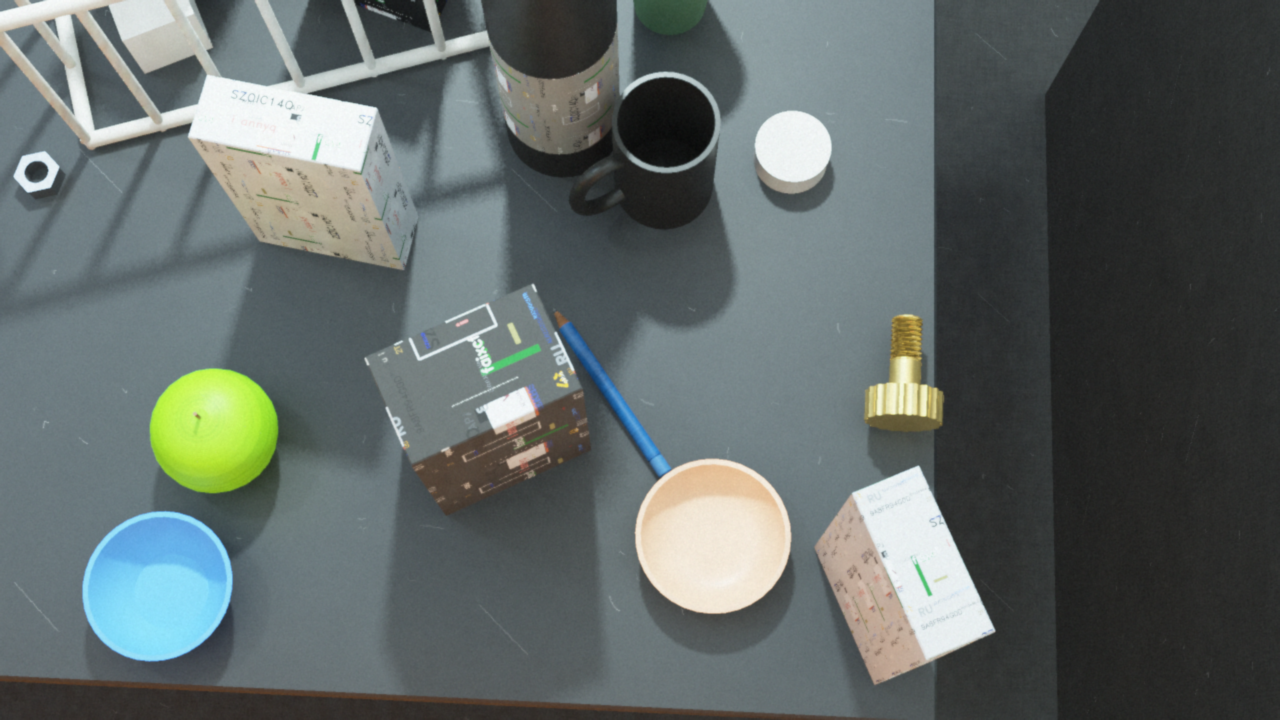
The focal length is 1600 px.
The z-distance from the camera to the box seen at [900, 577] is thirty-two inches.
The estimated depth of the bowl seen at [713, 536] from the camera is thirty-nine inches.
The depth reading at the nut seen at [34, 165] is forty-one inches.
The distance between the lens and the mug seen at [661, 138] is forty-two inches.
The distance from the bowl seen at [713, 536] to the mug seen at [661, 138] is eleven inches.
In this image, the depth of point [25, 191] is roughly forty-one inches.
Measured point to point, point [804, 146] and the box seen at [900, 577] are fourteen inches apart.
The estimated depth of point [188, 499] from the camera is thirty-nine inches.
